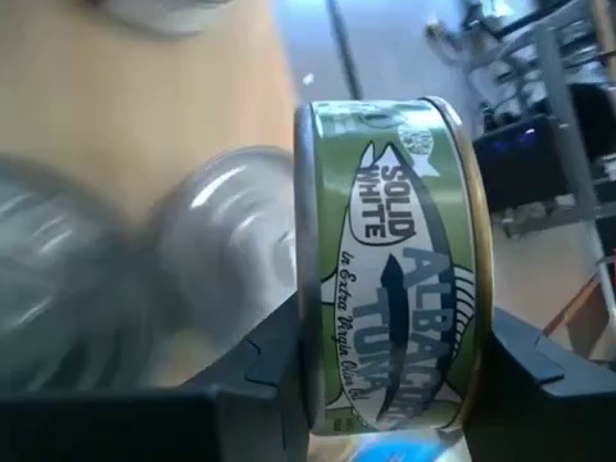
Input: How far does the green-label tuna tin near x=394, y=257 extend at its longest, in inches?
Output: 2.7 in
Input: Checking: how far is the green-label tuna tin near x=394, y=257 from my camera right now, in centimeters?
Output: 7.3 cm
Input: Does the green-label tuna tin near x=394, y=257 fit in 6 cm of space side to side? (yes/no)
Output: yes
